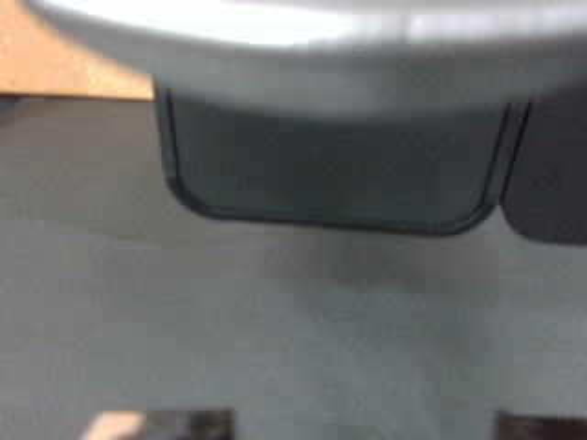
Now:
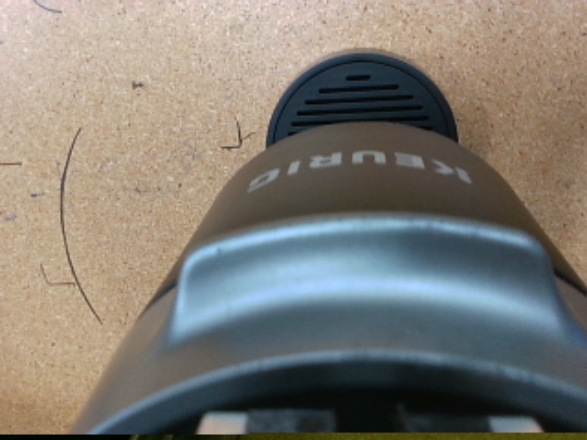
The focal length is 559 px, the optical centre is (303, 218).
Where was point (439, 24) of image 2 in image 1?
out of view
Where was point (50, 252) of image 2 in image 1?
out of view
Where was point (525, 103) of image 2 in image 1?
out of view
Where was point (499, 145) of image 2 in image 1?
out of view
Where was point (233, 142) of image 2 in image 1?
out of view
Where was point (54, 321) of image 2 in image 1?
out of view
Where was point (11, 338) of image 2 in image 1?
out of view
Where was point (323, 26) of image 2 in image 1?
out of view
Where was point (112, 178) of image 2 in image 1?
out of view
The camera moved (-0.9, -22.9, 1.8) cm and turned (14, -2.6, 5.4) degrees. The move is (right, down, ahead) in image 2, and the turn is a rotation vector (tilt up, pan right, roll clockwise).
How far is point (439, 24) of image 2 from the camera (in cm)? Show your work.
In image 1: out of view, so can't triangulate
Depth ~ 34.6 cm
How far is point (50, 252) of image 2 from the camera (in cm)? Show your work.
In image 1: out of view, so can't triangulate
Depth ~ 43.3 cm
